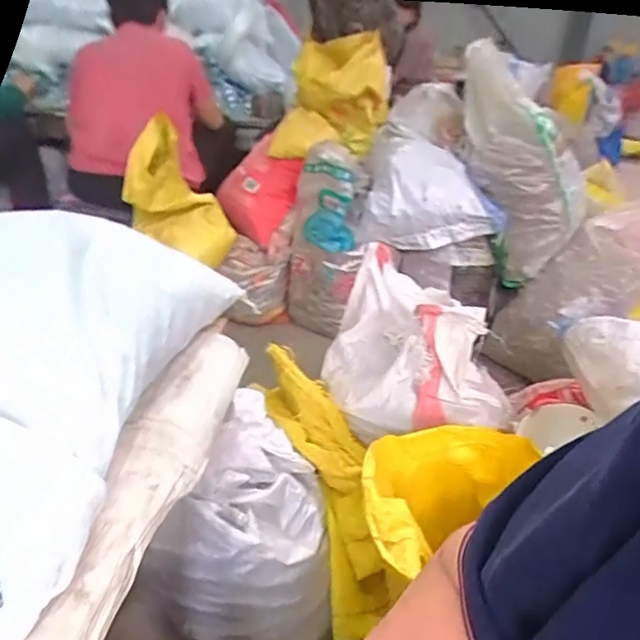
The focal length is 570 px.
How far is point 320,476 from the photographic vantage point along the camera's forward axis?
870mm

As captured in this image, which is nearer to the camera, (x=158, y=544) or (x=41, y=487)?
(x=41, y=487)

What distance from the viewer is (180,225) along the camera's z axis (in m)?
1.552

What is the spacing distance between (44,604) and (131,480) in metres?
0.144

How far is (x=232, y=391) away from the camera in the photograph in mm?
726

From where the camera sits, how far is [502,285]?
1676 mm

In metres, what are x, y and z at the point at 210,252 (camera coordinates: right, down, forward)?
(-0.315, -0.192, 1.644)

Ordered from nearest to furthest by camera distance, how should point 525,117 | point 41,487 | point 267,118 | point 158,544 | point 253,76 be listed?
point 41,487
point 158,544
point 525,117
point 267,118
point 253,76

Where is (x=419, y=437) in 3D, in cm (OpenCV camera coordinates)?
(13.1, 15.3, 74.9)

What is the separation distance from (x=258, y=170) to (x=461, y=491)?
1114 millimetres

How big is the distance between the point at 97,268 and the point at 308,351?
1.130 meters

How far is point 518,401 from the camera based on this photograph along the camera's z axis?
3.312ft

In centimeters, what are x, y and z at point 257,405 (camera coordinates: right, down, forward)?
(-7.9, 11.0, 73.1)

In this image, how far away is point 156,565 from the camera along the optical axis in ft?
2.301

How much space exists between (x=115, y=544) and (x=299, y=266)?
1206mm

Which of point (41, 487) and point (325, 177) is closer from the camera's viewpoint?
point (41, 487)

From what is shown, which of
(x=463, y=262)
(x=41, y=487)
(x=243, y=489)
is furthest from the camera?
(x=463, y=262)

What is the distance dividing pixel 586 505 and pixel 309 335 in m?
1.502

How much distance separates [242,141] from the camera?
7.288 feet

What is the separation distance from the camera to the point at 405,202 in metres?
1.468

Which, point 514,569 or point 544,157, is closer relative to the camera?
point 514,569

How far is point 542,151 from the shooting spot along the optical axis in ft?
4.787

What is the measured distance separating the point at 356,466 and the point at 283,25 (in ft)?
7.518
